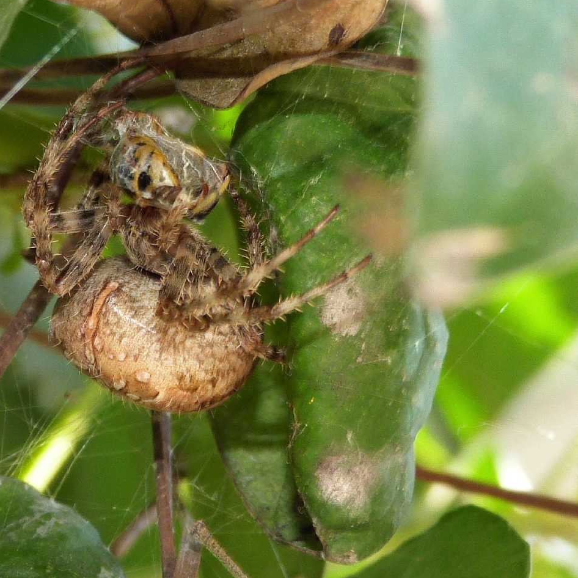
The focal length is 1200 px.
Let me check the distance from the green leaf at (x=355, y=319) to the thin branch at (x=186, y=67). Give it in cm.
2.2
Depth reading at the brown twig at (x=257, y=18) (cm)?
7.5
